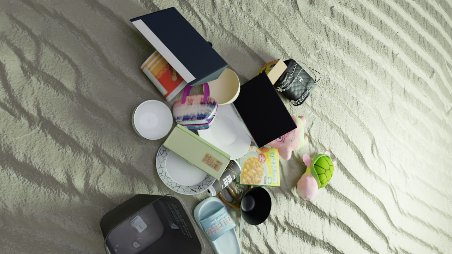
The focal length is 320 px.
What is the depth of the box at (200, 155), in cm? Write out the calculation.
Opposite edges: (169, 134), (225, 169)
True size ≈ 19.2 cm
Size in the image = √((225 - 169)² + (169 - 134)²) = 66 px
Distance = focal length × true size / size in the image = 320 × 19.2 / 66 = 93.1 cm
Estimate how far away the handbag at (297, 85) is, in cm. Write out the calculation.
Opposite edges: (315, 70), (292, 104)
True size ≈ 14.8 cm
Size in the image = √((315 - 292)² + (104 - 70)²) = 41 px
Distance = focal length × true size / size in the image = 320 × 14.8 / 41 = 115.5 cm
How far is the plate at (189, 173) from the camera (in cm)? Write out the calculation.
Opposite edges: (155, 157), (207, 190)
True size ≈ 18.1 cm
Size in the image = √((207 - 155)² + (190 - 157)²) = 62 px
Distance = focal length × true size / size in the image = 320 × 18.1 / 62 = 93.4 cm
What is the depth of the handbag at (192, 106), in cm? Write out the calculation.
Opposite edges: (205, 83), (205, 129)
True size ≈ 14.0 cm
Size in the image = 129 - 83 = 46 px
Distance = focal length × true size / size in the image = 320 × 14.0 / 46 = 97.4 cm
